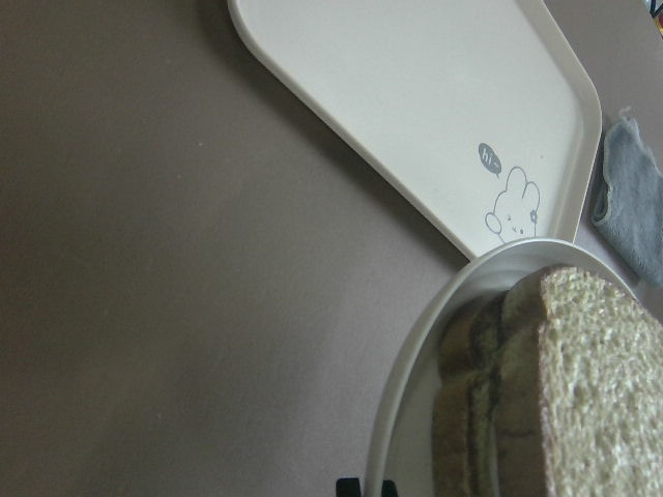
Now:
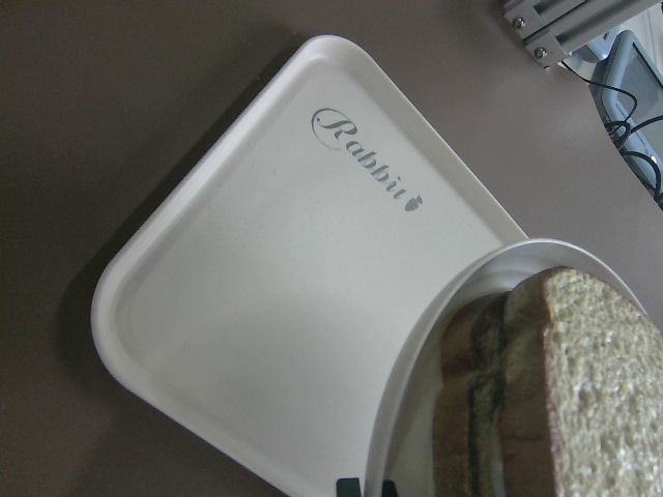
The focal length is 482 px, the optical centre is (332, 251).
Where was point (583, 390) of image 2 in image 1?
moved
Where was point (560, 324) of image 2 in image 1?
moved
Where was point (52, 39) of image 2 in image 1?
out of view
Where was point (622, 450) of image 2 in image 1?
moved
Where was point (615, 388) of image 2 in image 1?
moved
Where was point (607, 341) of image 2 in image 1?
moved
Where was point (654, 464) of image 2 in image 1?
moved
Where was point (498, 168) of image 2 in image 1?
out of view
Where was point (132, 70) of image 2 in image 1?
out of view
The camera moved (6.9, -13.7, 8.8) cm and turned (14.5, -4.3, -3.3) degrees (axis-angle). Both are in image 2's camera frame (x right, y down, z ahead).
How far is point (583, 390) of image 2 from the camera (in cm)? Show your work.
Same point in image 1: it moved, so can't triangulate
Depth ≈ 13.3 cm
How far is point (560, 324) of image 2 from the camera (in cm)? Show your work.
Same point in image 1: it moved, so can't triangulate
Depth ≈ 14.3 cm
